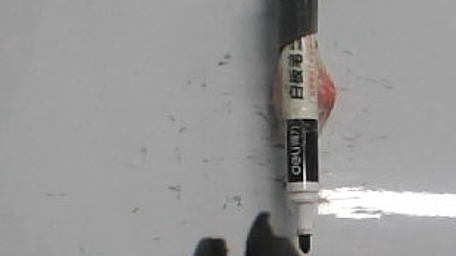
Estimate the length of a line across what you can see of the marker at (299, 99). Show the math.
Actual span: about 2.0 cm
Edges: (275, 99), (318, 99)
Span in the image = 318 - 275 = 43 px
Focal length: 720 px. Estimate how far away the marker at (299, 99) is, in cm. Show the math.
Depth = focal length * actual span / span in the image = 720 * 2.0 / 43 = 33.5 cm
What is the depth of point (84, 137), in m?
0.345
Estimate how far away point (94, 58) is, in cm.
35.1
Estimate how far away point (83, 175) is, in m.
0.342
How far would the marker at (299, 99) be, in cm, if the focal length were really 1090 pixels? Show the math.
Depth = focal length * actual span / span in the image = 1090 * 2.0 / 43 = 50.7 cm
